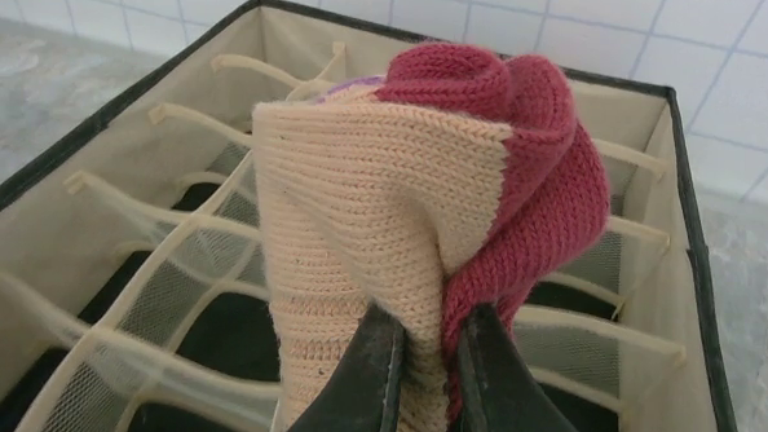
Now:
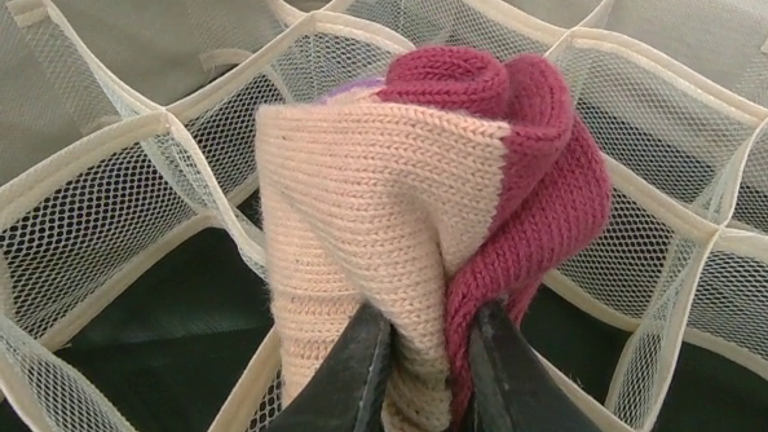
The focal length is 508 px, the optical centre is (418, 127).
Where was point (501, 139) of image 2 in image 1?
moved
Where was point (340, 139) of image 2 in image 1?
moved
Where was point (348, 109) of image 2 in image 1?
moved
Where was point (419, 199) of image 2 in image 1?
moved
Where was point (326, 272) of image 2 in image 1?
moved
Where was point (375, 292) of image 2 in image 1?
moved
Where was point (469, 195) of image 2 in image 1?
moved
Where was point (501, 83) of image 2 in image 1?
moved
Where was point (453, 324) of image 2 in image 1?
moved
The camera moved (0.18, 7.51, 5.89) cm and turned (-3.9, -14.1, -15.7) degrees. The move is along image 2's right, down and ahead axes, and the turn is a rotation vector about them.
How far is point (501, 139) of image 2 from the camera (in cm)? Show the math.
Match in image 1: it moved, so can't triangulate
Depth by eye ≈ 7.1 cm
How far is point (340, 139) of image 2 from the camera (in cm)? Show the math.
Match in image 1: it moved, so can't triangulate
Depth by eye ≈ 8.0 cm
